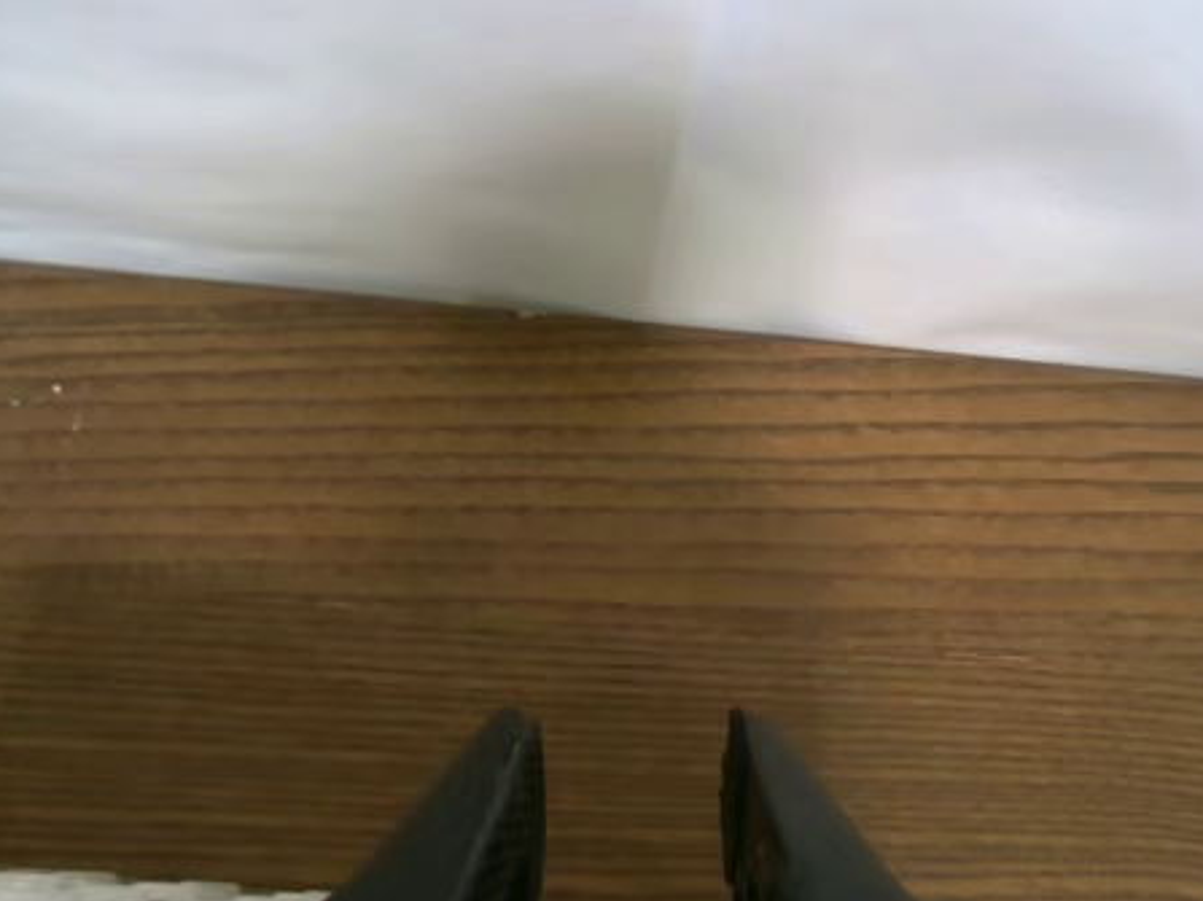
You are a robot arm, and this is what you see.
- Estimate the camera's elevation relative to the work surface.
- Roughly 20 centimetres
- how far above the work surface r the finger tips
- Roughly 10 centimetres
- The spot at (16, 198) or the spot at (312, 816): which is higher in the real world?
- The spot at (16, 198)
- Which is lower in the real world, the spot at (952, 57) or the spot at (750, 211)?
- The spot at (750, 211)
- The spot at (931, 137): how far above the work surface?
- Roughly 7 centimetres
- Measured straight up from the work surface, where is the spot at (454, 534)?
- Roughly 0 centimetres
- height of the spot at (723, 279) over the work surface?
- Roughly 2 centimetres
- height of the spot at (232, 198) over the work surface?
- Roughly 3 centimetres
